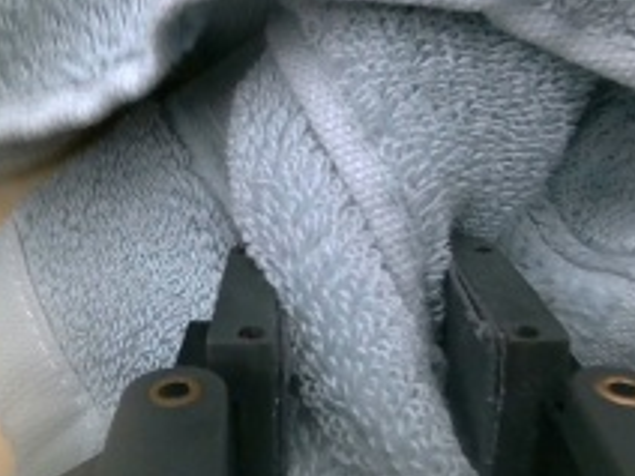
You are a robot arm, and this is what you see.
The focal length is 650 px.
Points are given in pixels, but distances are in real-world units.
> How far would I have to move to get from the spot at pixel (124, 163) to the spot at pixel (307, 258) in a straight line? Tell me briefly.
My estimate is 2.4 inches.
> So how far is the spot at pixel (256, 184) from the towel located at (357, 324)? Tell me briefly. Not visible? Then just say missing.
1.0 inches or so.
> In the actual world, the spot at pixel (378, 67) is how far from the spot at pixel (540, 136)? Tell me briefly.
Close to 1.0 inches.
